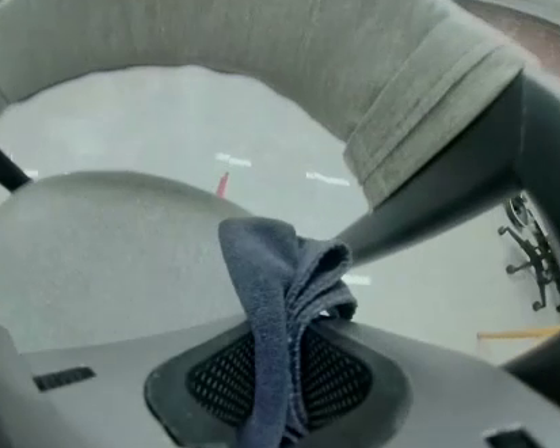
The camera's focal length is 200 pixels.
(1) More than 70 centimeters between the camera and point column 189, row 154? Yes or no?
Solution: yes
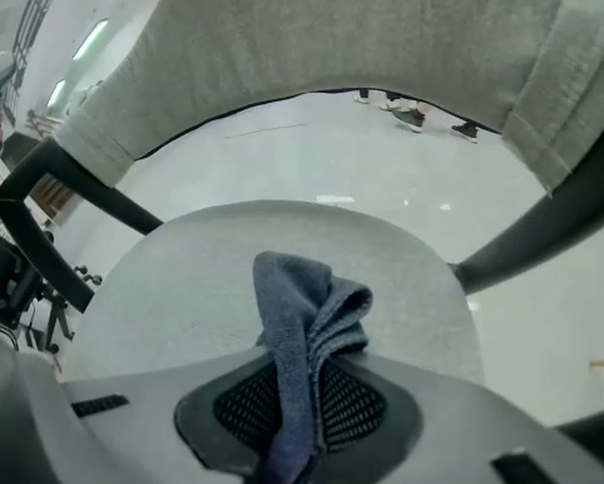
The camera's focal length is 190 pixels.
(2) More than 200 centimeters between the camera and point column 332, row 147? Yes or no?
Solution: no
